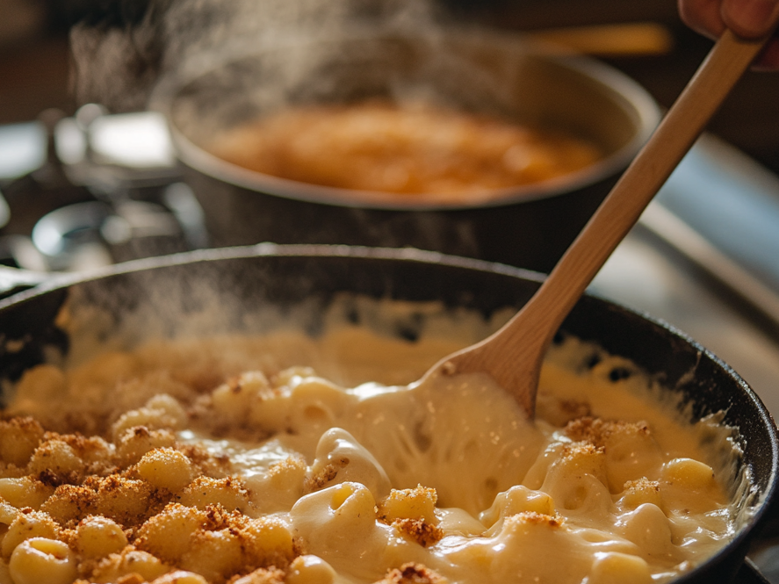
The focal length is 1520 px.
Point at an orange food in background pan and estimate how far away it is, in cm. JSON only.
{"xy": [402, 150], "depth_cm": 71.8}
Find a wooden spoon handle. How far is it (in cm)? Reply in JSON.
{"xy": [610, 225], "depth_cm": 49.5}
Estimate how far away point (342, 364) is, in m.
0.550
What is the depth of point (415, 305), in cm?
54.4
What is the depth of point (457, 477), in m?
0.481
